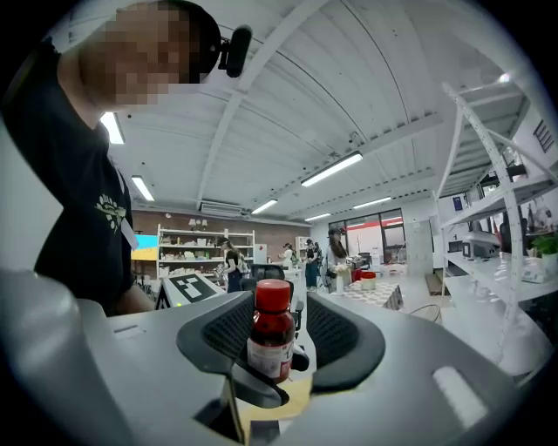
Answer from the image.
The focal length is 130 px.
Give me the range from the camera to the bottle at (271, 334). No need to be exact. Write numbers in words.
Nine centimetres
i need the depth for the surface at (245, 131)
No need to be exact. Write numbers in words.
One hundred fifty-nine centimetres
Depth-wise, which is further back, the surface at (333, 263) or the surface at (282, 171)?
The surface at (282, 171)
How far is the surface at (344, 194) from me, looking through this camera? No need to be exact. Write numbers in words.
Three hundred eighty-five centimetres
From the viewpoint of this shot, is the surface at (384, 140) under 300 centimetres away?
Yes
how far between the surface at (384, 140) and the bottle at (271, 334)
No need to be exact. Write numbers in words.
Two hundred fifty-three centimetres
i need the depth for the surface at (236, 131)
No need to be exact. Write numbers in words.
One hundred fifty-eight centimetres
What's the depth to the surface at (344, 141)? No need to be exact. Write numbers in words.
One hundred seventy-seven centimetres
